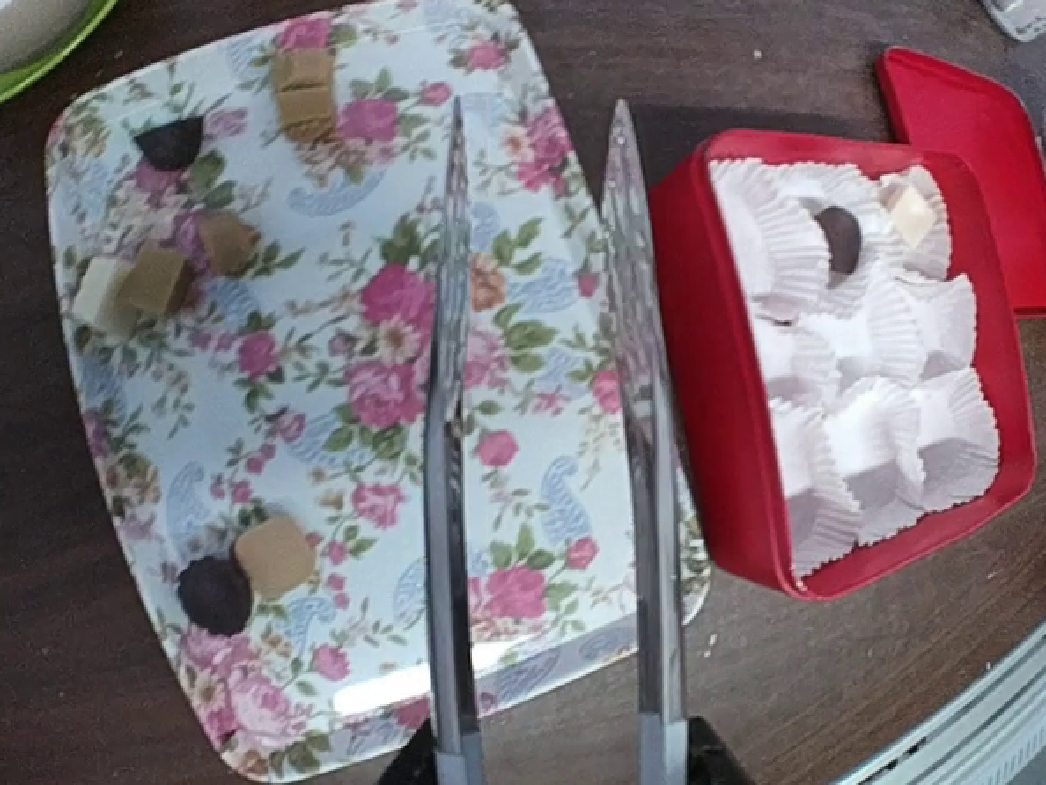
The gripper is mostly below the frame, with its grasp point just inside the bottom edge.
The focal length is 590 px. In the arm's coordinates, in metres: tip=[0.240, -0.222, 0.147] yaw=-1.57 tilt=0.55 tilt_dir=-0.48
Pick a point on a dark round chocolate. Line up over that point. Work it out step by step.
Dark round chocolate: at (215, 594)
Where the gripper would land: (467, 595)
Error right in the image ~ -0.093 m
Error up in the image ~ 0.004 m
Image right, in the arm's axes = (cos(yaw), sin(yaw)) = (cos(-1.57), sin(-1.57)) = (0.001, -1.000)
Image up, in the arm's axes = (-sin(yaw), cos(yaw)) = (1.000, 0.001)
Move = error right * image right + error up * image up = -0.093 * (0.001, -1.000) + 0.004 * (1.000, 0.001) = (0.004, 0.093) m
New position = tip + move = (0.240, -0.222) + (0.004, 0.093) = (0.244, -0.129) m
Length of the move = sqrt(0.004**2 + 0.093**2) = 0.093 m
Lined up to begin with (within 0.02 m)? 0.093 >= 0.02, so no
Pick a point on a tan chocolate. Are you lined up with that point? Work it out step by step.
Tan chocolate: at (273, 553)
Where the gripper would land: (467, 595)
Error right in the image ~ -0.072 m
Error up in the image ~ 0.018 m
Image right, in the arm's axes = (cos(yaw), sin(yaw)) = (cos(-1.57), sin(-1.57)) = (0.001, -1.000)
Image up, in the arm's axes = (-sin(yaw), cos(yaw)) = (1.000, 0.001)
Move = error right * image right + error up * image up = -0.072 * (0.001, -1.000) + 0.018 * (1.000, 0.001) = (0.018, 0.072) m
New position = tip + move = (0.240, -0.222) + (0.018, 0.072) = (0.258, -0.150) m
Length of the move = sqrt(0.018**2 + 0.072**2) = 0.074 m
Lined up (within 0.02 m)? 0.074 >= 0.02, so no
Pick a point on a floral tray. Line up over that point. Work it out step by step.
Floral tray: at (273, 400)
Where the gripper would land: (467, 595)
Error right in the image ~ -0.074 m
Error up in the image ~ 0.074 m
Image right, in the arm's axes = (cos(yaw), sin(yaw)) = (cos(-1.57), sin(-1.57)) = (0.001, -1.000)
Image up, in the arm's axes = (-sin(yaw), cos(yaw)) = (1.000, 0.001)
Move = error right * image right + error up * image up = -0.074 * (0.001, -1.000) + 0.074 * (1.000, 0.001) = (0.074, 0.074) m
New position = tip + move = (0.240, -0.222) + (0.074, 0.074) = (0.314, -0.148) m
Length of the move = sqrt(0.074**2 + 0.074**2) = 0.105 m
Lined up to begin with (within 0.02 m)? 0.105 >= 0.02, so no
